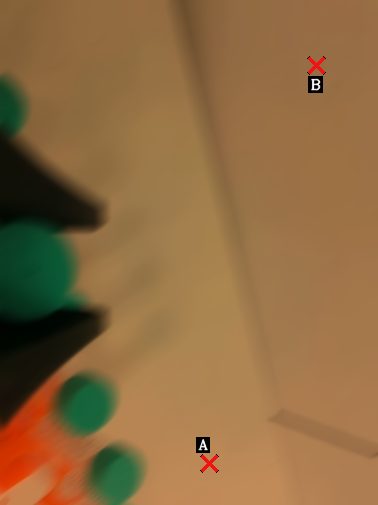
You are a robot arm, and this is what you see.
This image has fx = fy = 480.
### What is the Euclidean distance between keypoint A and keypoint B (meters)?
Going straight from keypoint A to keypoint B covers 0.308 metres.

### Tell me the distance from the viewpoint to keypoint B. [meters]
Along the camera's viewing axis, keypoint B is 0.296 metres out.

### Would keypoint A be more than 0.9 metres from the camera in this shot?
nope

